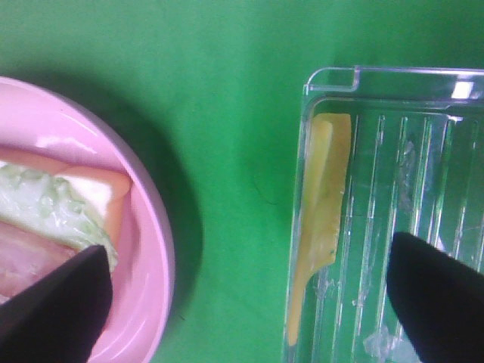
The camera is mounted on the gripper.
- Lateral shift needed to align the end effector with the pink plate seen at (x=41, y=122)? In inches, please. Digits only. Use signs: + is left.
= +4.5
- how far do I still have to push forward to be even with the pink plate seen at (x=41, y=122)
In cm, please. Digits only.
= 11.9
